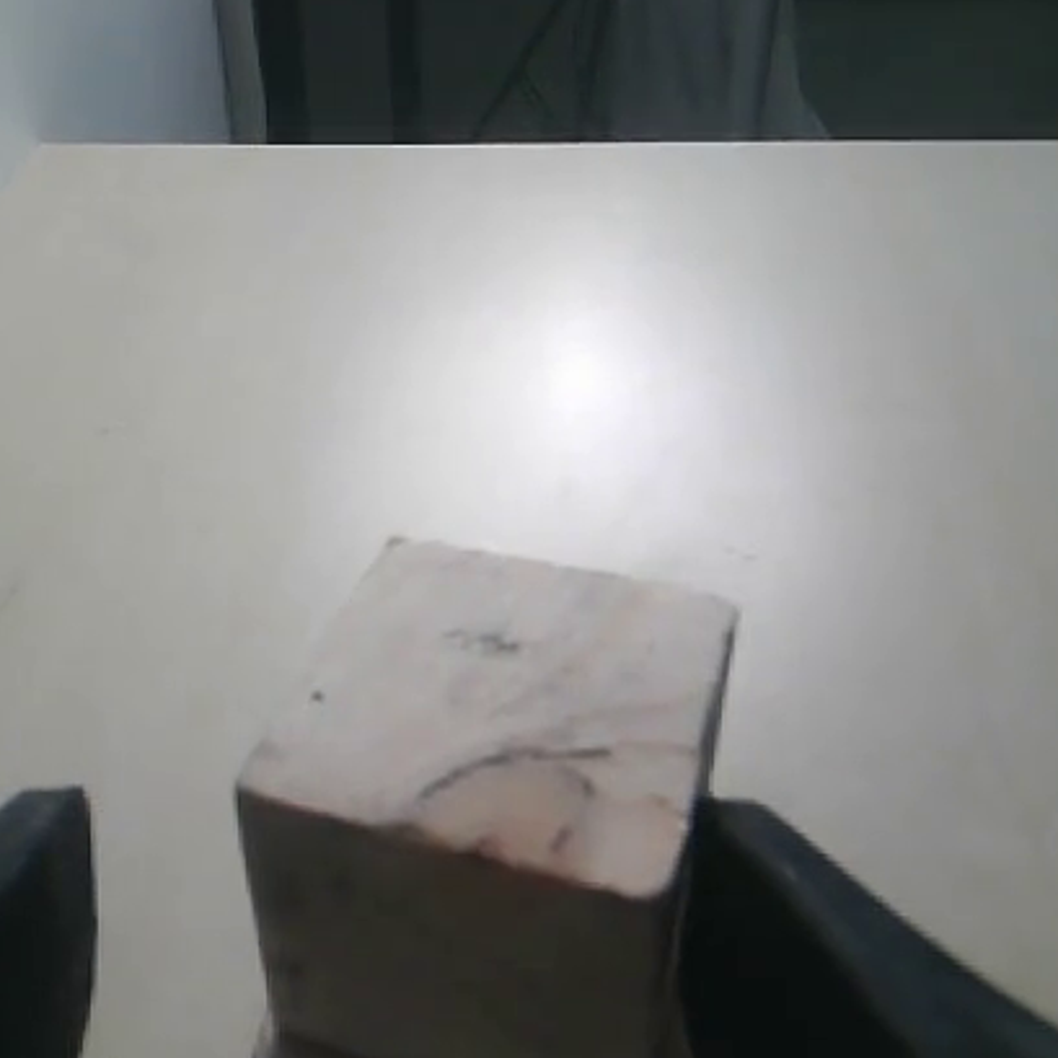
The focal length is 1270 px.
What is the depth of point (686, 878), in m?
0.115
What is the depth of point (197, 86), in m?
1.237
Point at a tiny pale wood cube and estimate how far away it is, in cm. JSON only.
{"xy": [464, 805], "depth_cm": 11.0}
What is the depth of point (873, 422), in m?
0.570
